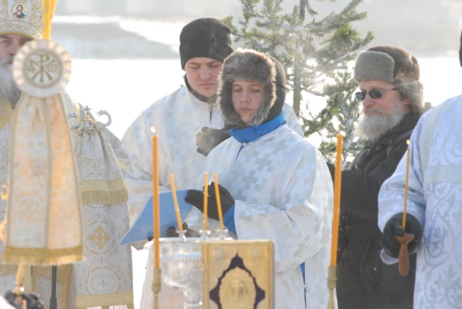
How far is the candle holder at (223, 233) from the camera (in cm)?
669.9
